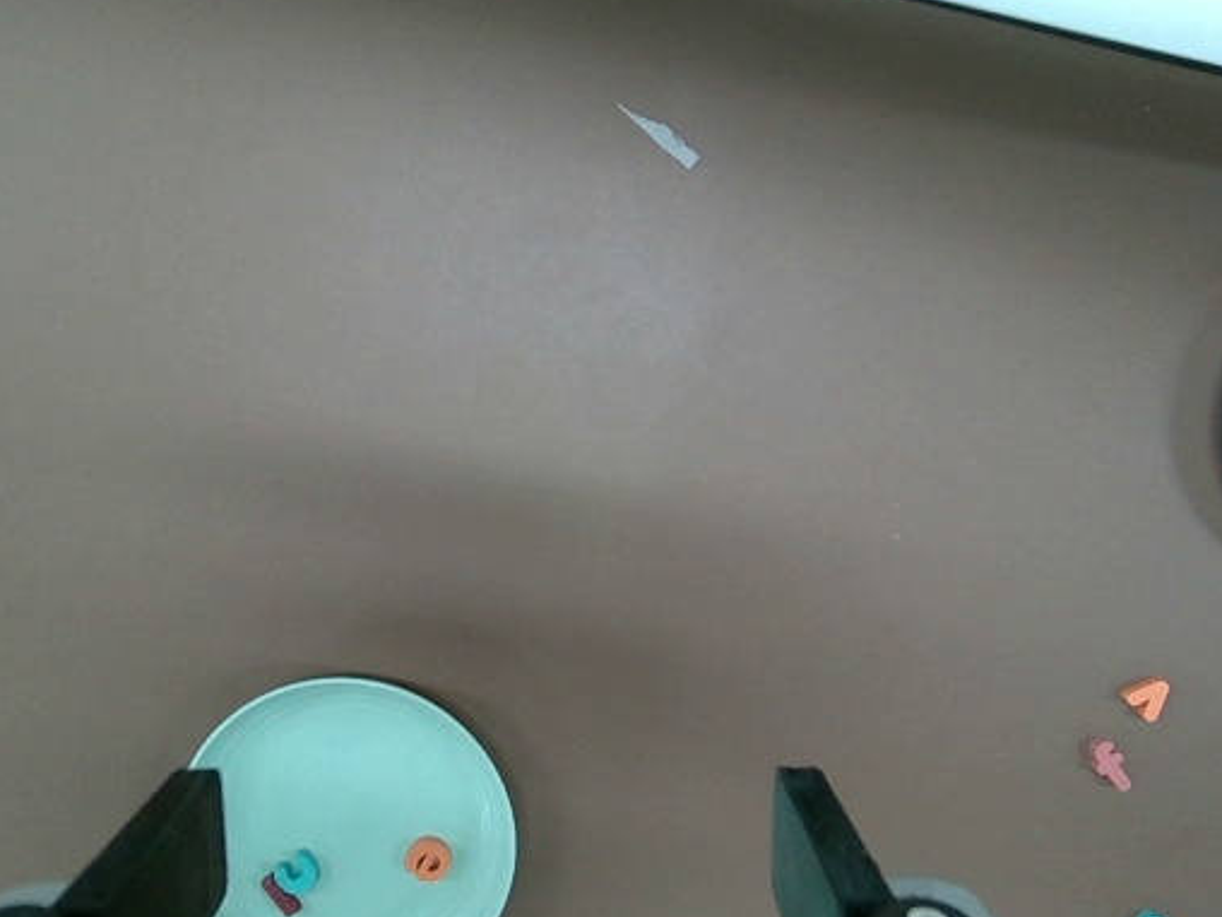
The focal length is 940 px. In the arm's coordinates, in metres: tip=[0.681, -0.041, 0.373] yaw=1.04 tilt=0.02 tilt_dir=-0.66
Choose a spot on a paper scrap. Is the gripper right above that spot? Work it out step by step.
Paper scrap: pixel (662, 135)
Where the gripper would land: (545, 475)
Gap right in the image: about 0.070 m
Gap up in the image: about 0.193 m
Image right, in the arm's axes = (cos(yaw), sin(yaw)) = (cos(1.04), sin(1.04)) = (0.506, 0.862)
Image up, in the arm's axes = (-sin(yaw), cos(yaw)) = (-0.862, 0.506)
Move = gap right * image right + gap up * image up = 0.070 * (0.506, 0.862) + 0.193 * (-0.862, 0.506) = (-0.131, 0.158) m
New position = tip + move = (0.681, -0.041) + (-0.131, 0.158) = (0.550, 0.117) m
Distance to move = sqrt((-0.131)^2 + 0.158^2) = 0.205 m
Lined up (within 0.02 m)? 0.205 >= 0.02, so no
